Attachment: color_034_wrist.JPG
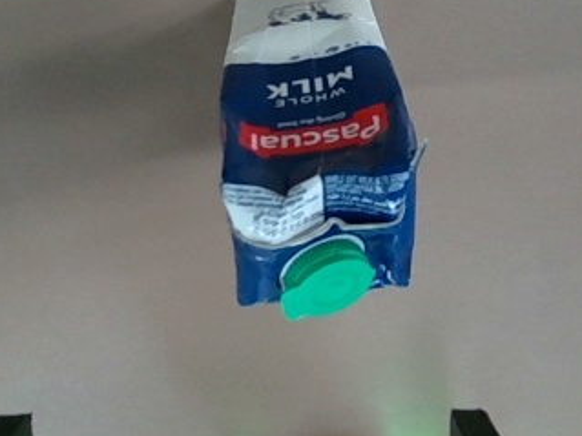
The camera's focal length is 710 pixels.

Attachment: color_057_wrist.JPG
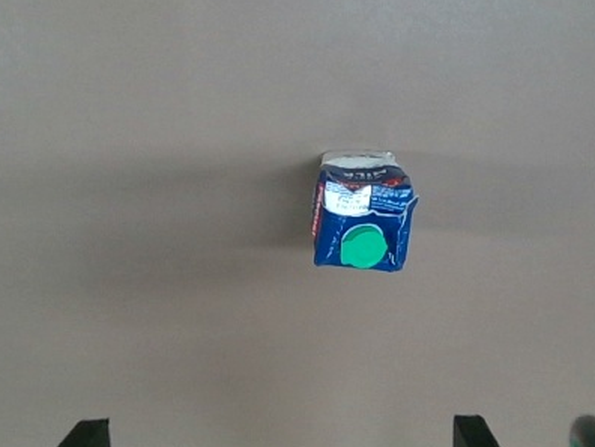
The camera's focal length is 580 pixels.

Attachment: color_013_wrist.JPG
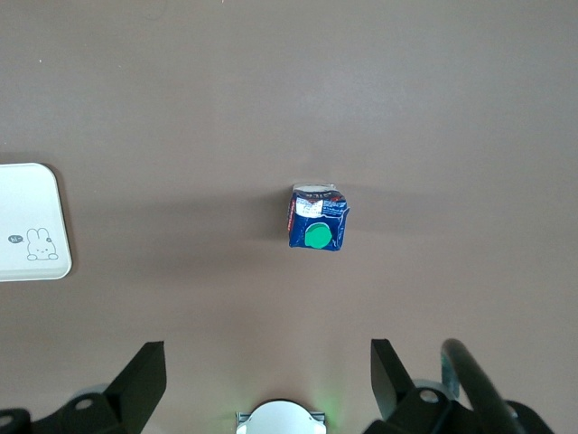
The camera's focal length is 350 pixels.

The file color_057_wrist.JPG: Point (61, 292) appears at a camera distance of 67 cm.
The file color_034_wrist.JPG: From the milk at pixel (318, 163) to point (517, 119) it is 25 cm.
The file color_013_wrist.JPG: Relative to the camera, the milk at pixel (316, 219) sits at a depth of 43 cm.
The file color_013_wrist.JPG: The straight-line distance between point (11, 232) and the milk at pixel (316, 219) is 60 cm.
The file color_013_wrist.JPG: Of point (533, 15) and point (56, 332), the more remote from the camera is point (56, 332).
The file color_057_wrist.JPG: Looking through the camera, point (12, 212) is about 65 cm away.
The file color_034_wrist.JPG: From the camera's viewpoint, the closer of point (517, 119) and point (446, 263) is point (517, 119).
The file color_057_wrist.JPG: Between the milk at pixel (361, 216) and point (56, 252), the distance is 40 cm.
